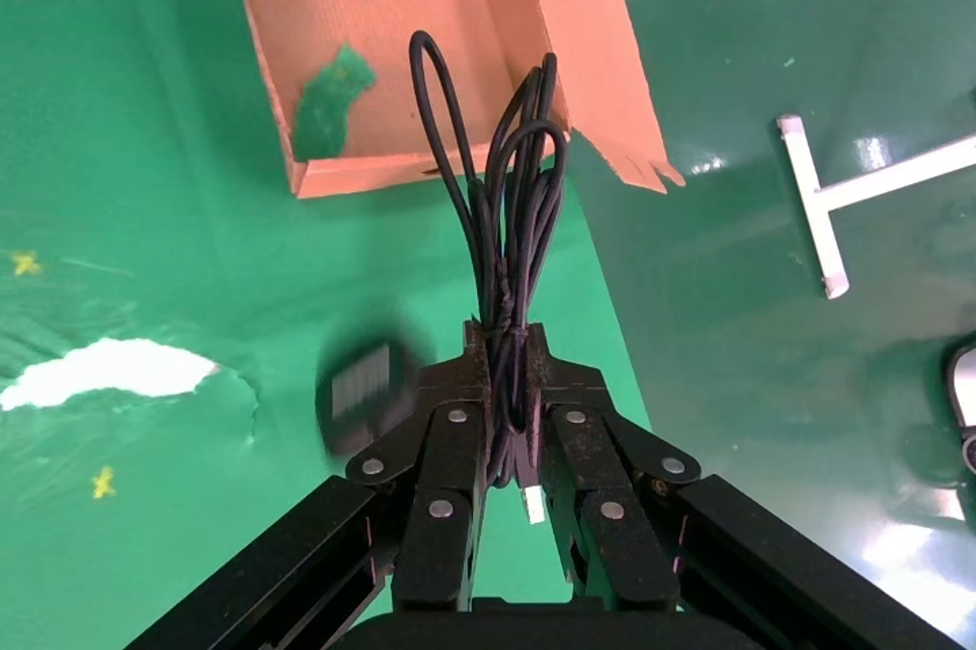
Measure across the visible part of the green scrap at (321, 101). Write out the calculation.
True size ≈ 3.2 cm
Edge pixels: (301, 92), (349, 114)
Size in pixels = √((349 - 301)² + (114 - 92)²) = 53 px
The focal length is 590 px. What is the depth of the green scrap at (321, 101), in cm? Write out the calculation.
Depth = focal length × true size / size in pixels = 590 × 3.2 / 53 = 35.6 cm
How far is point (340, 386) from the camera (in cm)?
35.7
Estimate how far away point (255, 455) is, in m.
0.336
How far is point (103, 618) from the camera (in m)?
0.303
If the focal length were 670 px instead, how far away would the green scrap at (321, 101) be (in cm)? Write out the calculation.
Depth = focal length × true size / size in pixels = 670 × 3.2 / 53 = 40.5 cm
